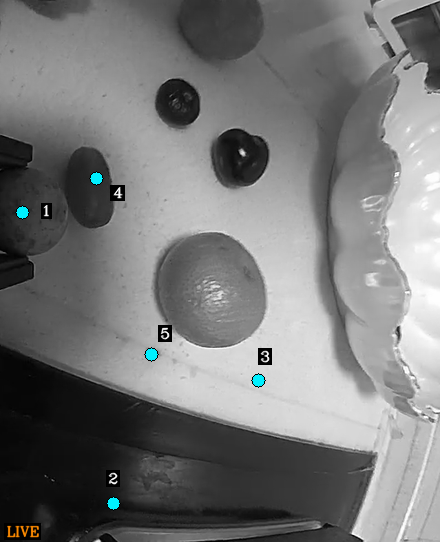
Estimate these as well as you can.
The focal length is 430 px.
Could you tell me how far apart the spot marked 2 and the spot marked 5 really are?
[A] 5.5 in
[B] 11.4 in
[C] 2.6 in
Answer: C
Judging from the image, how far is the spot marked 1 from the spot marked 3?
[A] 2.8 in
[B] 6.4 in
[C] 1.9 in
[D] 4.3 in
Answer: B
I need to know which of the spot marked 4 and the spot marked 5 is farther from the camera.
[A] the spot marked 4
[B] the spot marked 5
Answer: B
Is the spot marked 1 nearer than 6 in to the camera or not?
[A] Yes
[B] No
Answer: A
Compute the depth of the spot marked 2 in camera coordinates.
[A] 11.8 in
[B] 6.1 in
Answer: B
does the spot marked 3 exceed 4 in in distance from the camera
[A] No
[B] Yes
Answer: B
